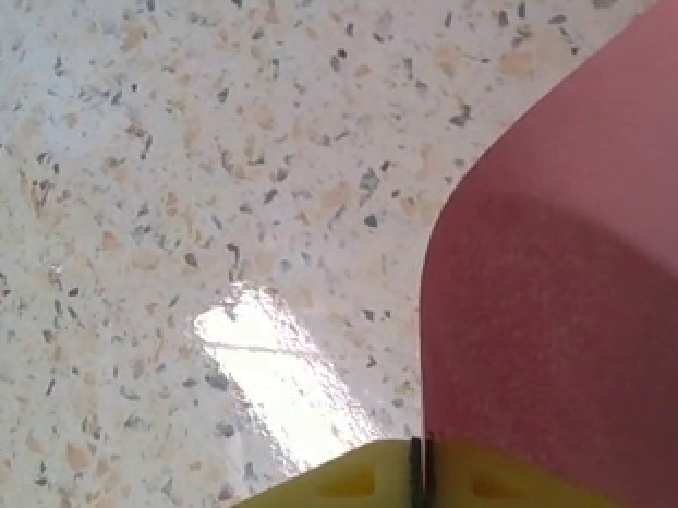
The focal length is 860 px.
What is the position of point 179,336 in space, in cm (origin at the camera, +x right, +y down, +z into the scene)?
(-2.7, 1.4, 15.0)

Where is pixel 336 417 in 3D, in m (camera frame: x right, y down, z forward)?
(0.000, 0.025, 0.135)

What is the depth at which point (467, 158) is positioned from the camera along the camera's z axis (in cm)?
12.7

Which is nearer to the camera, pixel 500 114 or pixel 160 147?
pixel 500 114

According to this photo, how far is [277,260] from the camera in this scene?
0.142 metres

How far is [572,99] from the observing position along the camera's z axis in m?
0.117

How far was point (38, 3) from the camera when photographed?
0.174 metres

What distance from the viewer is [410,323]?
0.425 feet

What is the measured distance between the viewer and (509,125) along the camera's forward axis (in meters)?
0.124

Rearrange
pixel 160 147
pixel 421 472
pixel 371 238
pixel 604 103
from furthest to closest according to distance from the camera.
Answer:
1. pixel 160 147
2. pixel 371 238
3. pixel 604 103
4. pixel 421 472

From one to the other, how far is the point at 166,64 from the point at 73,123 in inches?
0.93

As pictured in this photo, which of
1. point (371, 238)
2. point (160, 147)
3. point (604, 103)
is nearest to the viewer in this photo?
point (604, 103)

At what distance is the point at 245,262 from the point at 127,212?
2.8cm

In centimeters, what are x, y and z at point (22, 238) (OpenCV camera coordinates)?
(-6.0, -0.3, 17.0)

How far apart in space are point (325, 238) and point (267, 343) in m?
0.020

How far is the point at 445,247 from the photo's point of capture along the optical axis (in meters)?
0.127

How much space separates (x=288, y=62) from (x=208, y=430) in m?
0.063

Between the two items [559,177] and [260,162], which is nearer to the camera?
[559,177]

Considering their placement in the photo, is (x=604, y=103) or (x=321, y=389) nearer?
(x=604, y=103)

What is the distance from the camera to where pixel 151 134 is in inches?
6.17

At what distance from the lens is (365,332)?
0.133m

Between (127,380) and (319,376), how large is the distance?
3.9 centimetres

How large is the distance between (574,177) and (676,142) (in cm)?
1.4
